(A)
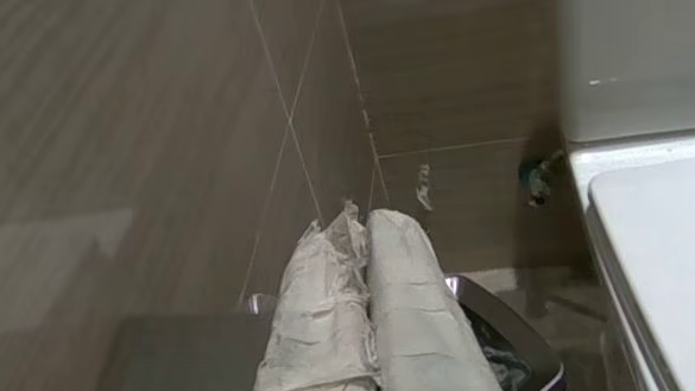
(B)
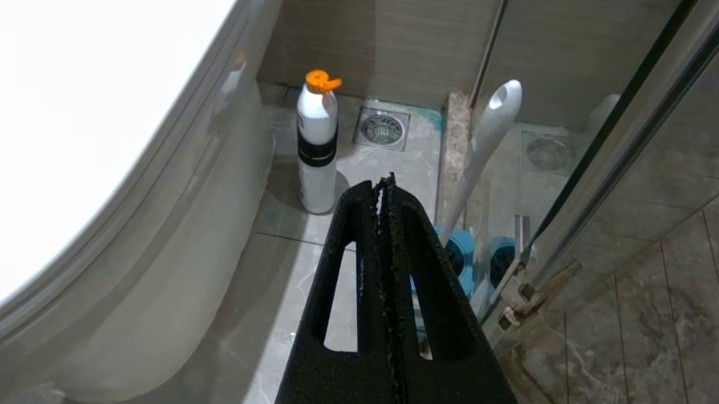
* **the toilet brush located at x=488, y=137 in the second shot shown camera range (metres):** 0.47
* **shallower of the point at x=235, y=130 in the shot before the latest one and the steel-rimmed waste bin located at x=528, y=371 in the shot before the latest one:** point at x=235, y=130 in the shot before the latest one
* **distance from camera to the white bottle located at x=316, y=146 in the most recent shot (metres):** 0.76
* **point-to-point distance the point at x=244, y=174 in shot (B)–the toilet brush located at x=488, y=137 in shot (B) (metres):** 0.46
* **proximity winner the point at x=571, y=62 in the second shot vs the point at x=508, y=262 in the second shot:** point at x=571, y=62 in the second shot
